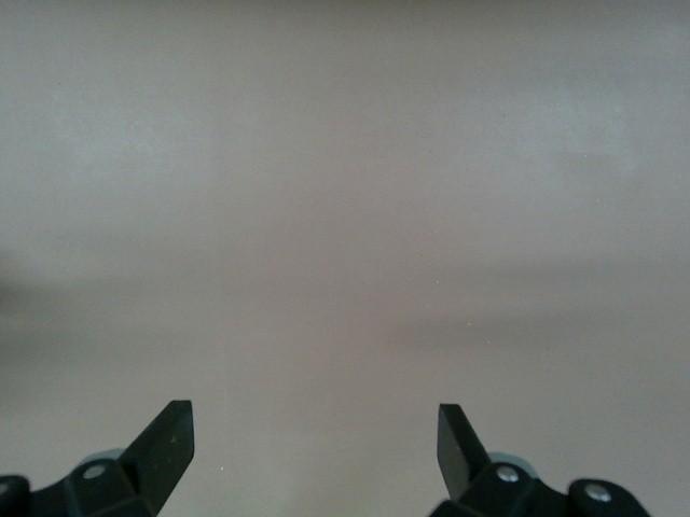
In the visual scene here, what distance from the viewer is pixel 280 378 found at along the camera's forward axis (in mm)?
599

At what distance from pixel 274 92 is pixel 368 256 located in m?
0.248

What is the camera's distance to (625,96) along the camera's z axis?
21.66 inches

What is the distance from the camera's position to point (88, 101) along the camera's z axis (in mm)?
526

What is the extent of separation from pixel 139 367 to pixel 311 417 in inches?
10.02

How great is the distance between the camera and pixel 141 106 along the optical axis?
1.736ft

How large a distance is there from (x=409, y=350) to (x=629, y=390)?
1.122ft

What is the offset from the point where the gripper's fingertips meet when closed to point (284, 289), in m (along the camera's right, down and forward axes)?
(-0.077, -0.020, 0.414)

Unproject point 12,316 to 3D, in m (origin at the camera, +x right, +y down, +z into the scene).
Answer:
(-0.461, 0.077, 0.568)

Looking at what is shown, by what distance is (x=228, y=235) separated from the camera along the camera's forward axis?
56.2cm

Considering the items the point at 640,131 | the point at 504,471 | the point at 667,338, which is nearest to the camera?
the point at 504,471

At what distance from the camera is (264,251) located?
0.568m

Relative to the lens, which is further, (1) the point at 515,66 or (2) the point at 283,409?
(2) the point at 283,409

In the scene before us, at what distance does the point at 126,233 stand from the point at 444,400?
1.659 ft

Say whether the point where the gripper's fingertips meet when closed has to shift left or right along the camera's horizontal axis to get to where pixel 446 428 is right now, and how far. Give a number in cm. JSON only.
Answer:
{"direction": "right", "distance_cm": 4.3}

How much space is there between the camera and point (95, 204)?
0.547m

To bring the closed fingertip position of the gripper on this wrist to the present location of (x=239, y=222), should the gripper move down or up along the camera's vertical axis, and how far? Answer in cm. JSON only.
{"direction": "up", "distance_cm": 11.0}

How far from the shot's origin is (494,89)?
543 mm

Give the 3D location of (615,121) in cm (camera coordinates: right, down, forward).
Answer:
(35.9, -18.7, 55.5)

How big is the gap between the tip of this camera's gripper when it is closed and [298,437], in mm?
499

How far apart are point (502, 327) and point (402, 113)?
33.2 cm

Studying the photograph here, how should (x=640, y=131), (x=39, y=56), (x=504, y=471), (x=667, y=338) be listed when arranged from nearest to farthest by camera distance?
1. (x=504, y=471)
2. (x=39, y=56)
3. (x=640, y=131)
4. (x=667, y=338)

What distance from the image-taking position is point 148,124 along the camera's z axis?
20.99 inches

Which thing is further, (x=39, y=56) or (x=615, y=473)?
(x=615, y=473)

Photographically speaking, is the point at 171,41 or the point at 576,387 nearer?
the point at 171,41

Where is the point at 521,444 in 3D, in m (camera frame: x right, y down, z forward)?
(0.264, 0.281, 0.631)

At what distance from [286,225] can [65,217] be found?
29.3 cm
